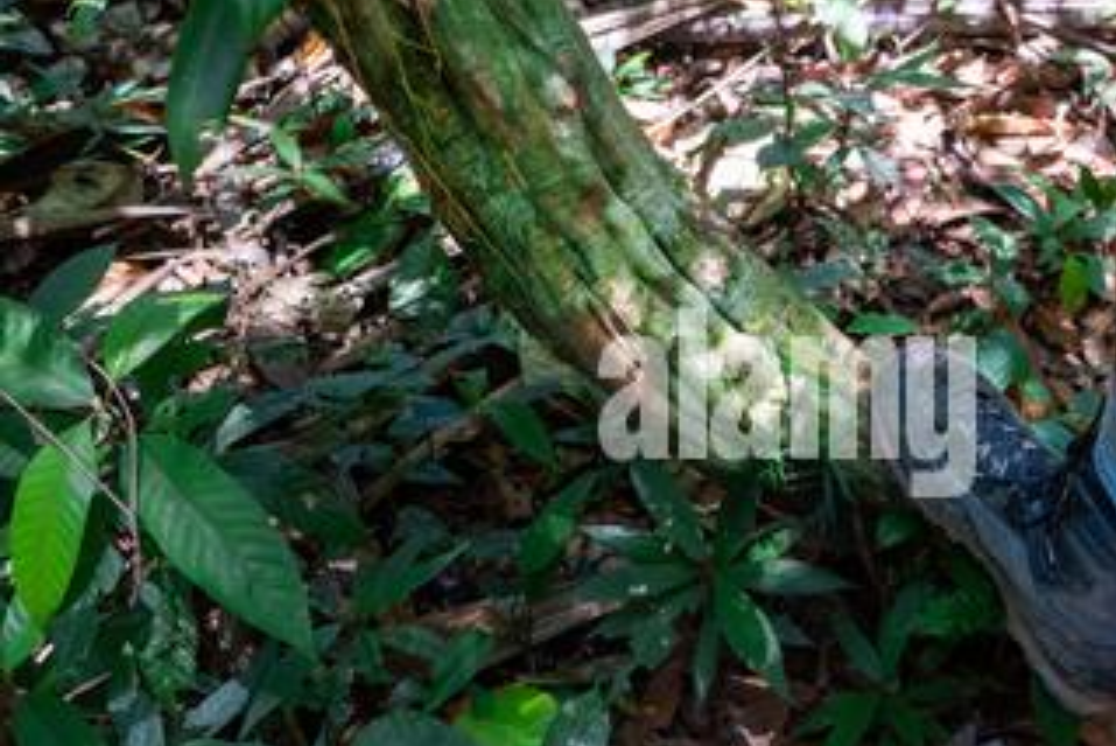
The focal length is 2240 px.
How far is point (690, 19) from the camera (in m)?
2.137
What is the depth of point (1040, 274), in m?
1.877
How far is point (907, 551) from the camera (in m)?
1.628
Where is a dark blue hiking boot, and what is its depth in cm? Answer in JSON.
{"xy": [1061, 562], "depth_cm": 148.5}
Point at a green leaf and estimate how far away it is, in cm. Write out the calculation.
Pixel: (222, 541)
Edges: (141, 439), (313, 653)
Apparent size = √((313 - 141)² + (653 - 439)²) = 275 px
True size ≈ 16.3 cm
Depth = focal length × true size / apparent size = 2240 × 16.3 / 275 = 132.8 cm
